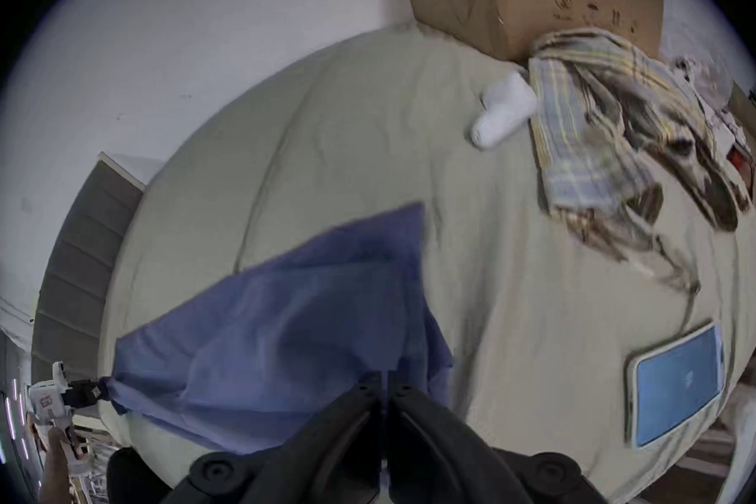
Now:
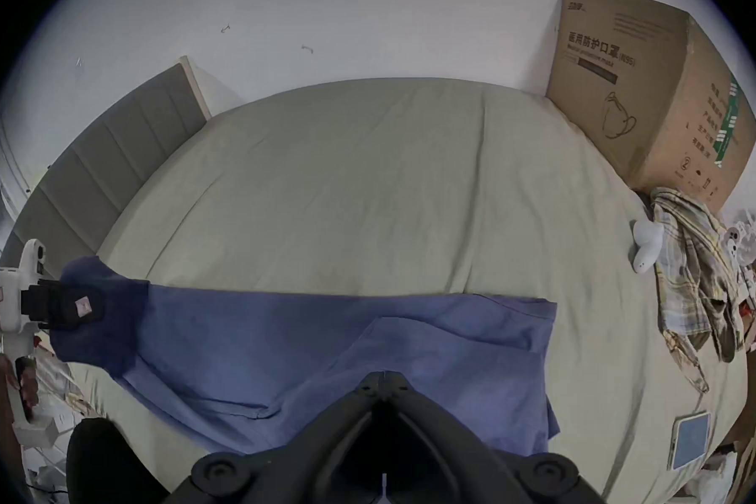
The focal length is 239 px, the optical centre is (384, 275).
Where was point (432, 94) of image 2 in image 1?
[285, 80]
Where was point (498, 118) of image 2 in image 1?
[334, 70]
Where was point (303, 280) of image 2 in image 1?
[176, 298]
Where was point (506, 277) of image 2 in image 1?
[275, 236]
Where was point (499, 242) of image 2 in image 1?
[277, 204]
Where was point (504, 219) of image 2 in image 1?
[289, 178]
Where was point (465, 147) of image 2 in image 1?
[283, 123]
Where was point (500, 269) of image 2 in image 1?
[271, 231]
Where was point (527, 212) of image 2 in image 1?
[315, 156]
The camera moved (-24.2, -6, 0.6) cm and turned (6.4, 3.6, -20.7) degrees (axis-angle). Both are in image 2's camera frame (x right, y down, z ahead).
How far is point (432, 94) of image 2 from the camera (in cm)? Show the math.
Match in image 1: (285, 80)
Lens distortion: too large to triangulate
Depth by eye ≈ 54.1 cm
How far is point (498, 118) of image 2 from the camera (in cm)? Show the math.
Match in image 1: (334, 70)
Lens distortion: too large to triangulate
Depth by eye ≈ 44.2 cm
